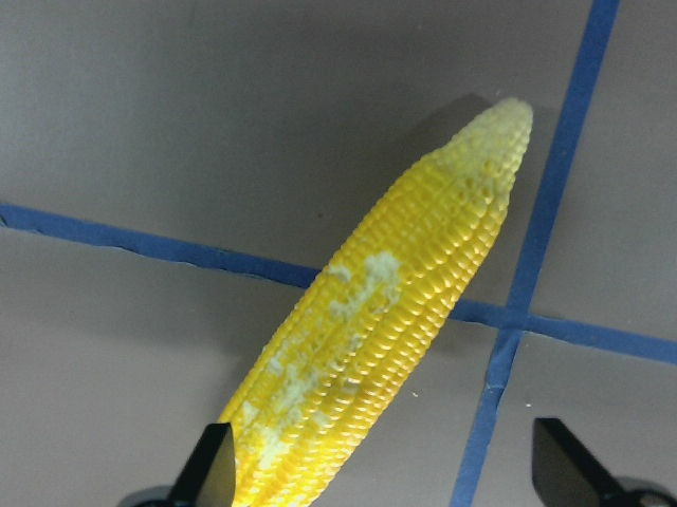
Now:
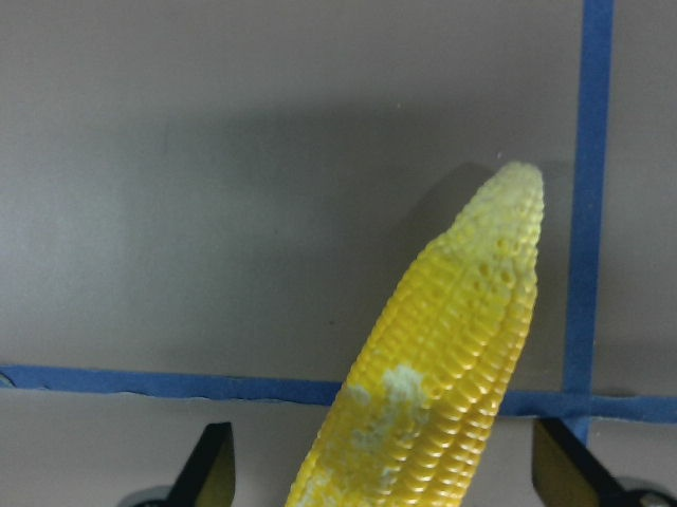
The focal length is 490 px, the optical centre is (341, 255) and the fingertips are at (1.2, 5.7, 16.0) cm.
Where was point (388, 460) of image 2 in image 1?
[358, 328]
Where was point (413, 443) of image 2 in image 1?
[381, 317]
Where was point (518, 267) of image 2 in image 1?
[497, 187]
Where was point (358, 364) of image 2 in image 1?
[342, 250]
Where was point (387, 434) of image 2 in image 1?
[361, 307]
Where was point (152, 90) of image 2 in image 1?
out of view
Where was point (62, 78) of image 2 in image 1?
out of view
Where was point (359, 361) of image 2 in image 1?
[343, 248]
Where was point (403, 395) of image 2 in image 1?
[380, 278]
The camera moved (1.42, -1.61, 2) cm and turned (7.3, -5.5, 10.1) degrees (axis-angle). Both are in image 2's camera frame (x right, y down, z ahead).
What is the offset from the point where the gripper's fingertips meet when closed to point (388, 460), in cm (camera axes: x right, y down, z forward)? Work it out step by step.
In image 1: (358, 328)
Lens distortion: small
Corrected for the turn = (358, 328) rotated by (-7.3, 5.5, -10.1) degrees = (425, 386)
Parallax in y = 386 - 460 = -74 px
Pixels from centre = 386 - 255 = 131 px
Depth = (focal length * move down - pixels from centre * move ahead) / parallax = (490 * (-1.61) - 131 * 2) / (-74) = (-788.9 - 262) / (-74) = -1050.9 / (-74) = 14.2 cm
Right of the camera = (x - centre x) * depth / focal length = (388 - 341) * 14.2 / 490 = 1.4 cm
Down from the camera = (y - centre y) * depth / focal length = (460 - 255) * 14.2 / 490 = 5.9 cm
From the fingertips = (right, down, depth) - fingertips = (1.4, 5.9, 14.2) - (1.2, 5.7, 16.0) = (0.2, 0.2, -1.8) cm
Between the fingers? yes
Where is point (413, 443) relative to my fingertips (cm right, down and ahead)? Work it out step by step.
In image 1: (381, 317)
Lens distortion: small
Corrected for the turn = (381, 317) rotated by (-7.3, 5.5, -10.1) degrees = (447, 370)
Parallax in y = 370 - 443 = -73 px
Pixels from centre = 370 - 255 = 115 px
Depth = (focal length * move down - pixels from centre * move ahead) / parallax = (490 * (-1.61) - 115 * 2) / (-73) = (-788.9 - 230) / (-73) = -1018.9 / (-73) = 14.0 cm
Right of the camera = (x - centre x) * depth / focal length = (413 - 341) * 14.0 / 490 = 2.1 cm
Down from the camera = (y - centre y) * depth / focal length = (443 - 255) * 14.0 / 490 = 5.4 cm
From the fingertips = (right, down, depth) - fingertips = (2.1, 5.4, 14.0) - (1.2, 5.7, 16.0) = (0.9, -0.3, -2.0) cm
Between the fingers? yes
